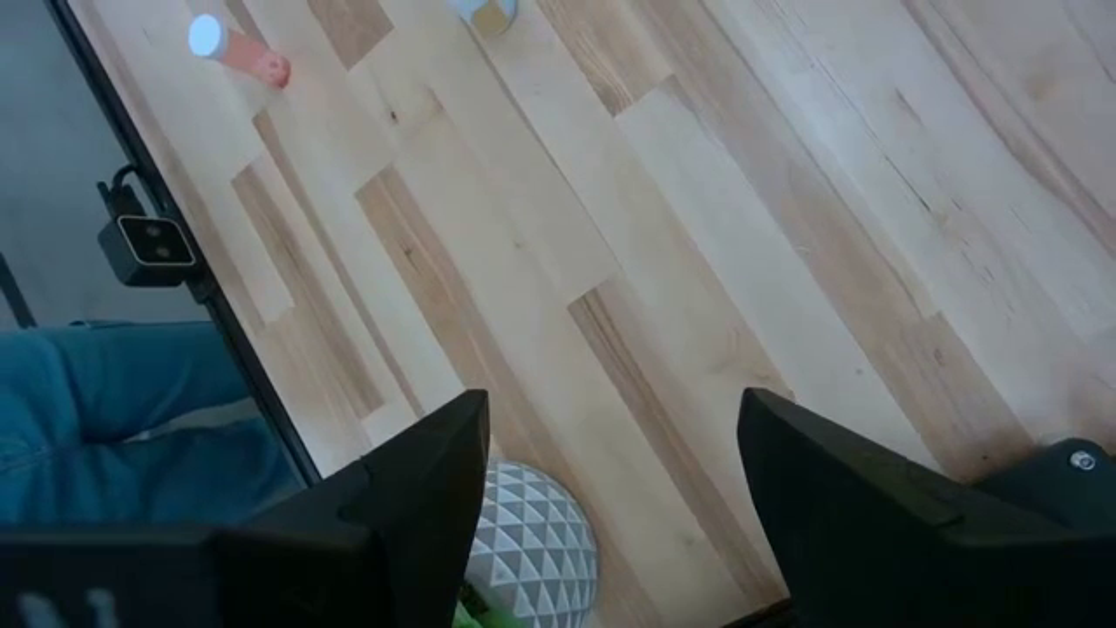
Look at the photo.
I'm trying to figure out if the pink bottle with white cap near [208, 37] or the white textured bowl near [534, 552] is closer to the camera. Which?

the white textured bowl

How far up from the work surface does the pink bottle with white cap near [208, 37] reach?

Its top is 6.2 cm up.

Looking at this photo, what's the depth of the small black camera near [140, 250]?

It's roughly 40.0 cm from the lens.

